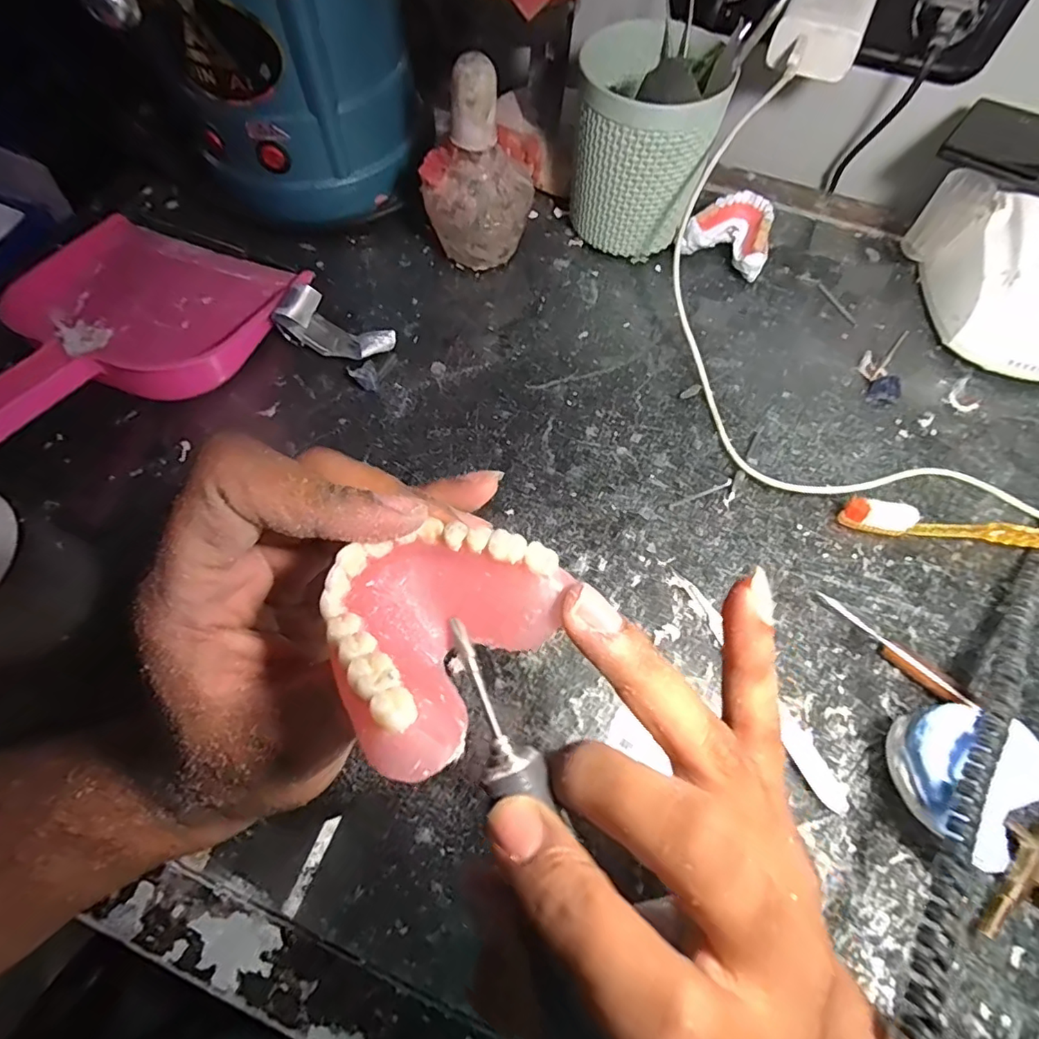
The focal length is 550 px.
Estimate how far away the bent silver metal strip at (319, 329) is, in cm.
36.3
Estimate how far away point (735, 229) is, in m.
0.389
